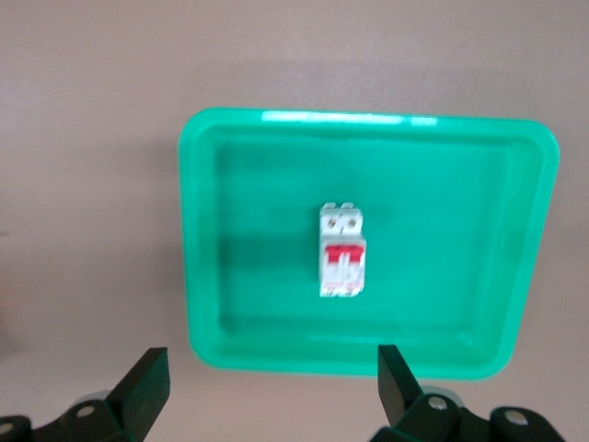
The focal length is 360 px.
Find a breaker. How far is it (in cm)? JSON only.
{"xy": [342, 243], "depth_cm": 29.4}
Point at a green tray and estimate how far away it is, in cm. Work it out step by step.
Location: (451, 191)
Endpoints: (184, 237), (536, 250)
Apparent size = √((536 − 184)² + (250 − 237)²) = 352 px
Real size ≈ 33.3 cm
Depth = focal length × real size ÷ apparent size = 360 × 33.3 ÷ 352 = 34.1 cm
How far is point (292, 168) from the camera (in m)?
0.34
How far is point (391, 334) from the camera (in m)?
0.39
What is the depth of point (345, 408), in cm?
42.1
